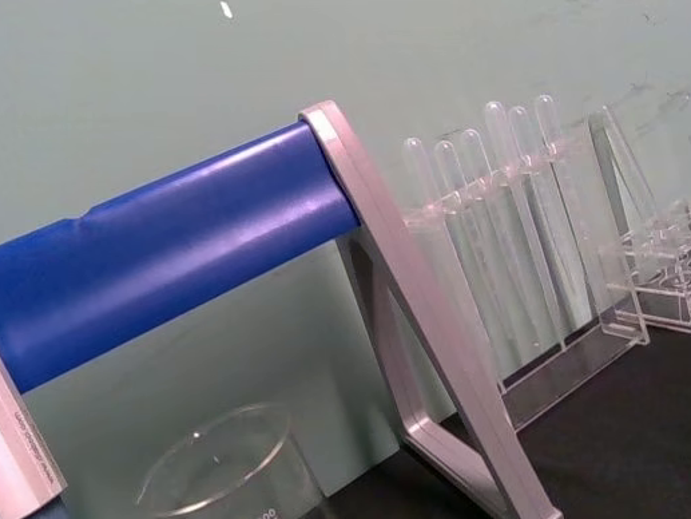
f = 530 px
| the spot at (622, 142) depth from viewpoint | 57.5cm |
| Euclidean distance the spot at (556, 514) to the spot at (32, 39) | 49.9cm |
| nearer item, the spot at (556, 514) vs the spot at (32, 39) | the spot at (556, 514) |
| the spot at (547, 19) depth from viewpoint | 54.2cm |
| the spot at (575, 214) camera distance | 54.1cm |
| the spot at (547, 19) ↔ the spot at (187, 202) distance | 45.4cm |
